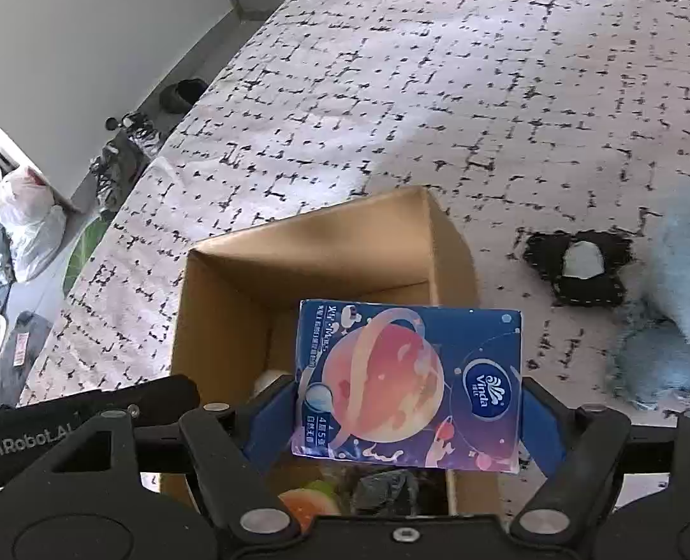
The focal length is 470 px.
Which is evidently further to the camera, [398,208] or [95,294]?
[95,294]

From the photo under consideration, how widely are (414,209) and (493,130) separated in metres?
0.163

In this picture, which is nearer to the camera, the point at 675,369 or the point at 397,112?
the point at 675,369

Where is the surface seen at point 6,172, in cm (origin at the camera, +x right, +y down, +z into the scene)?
(-101.7, -30.2, 112.5)

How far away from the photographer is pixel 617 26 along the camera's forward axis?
361mm

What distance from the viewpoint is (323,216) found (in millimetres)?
245

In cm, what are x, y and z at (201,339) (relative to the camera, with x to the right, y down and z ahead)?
(-8.4, 3.5, 26.8)

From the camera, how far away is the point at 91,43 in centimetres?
112.9

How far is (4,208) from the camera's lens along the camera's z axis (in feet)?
3.561

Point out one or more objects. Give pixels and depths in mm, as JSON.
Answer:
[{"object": "blue tissue pack", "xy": [404, 383], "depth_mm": 123}, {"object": "patterned bedcover", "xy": [520, 71], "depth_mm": 378}, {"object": "dark cloth", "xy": [387, 487], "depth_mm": 218}, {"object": "box", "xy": [227, 308], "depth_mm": 296}]

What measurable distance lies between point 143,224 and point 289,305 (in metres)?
0.208

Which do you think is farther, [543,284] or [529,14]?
[529,14]

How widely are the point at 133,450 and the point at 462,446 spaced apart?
0.079 meters

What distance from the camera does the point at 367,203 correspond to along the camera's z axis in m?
0.235

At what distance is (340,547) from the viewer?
53 millimetres

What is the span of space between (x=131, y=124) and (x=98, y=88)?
0.188 metres

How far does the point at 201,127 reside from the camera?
47.9cm

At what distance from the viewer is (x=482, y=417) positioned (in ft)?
0.380
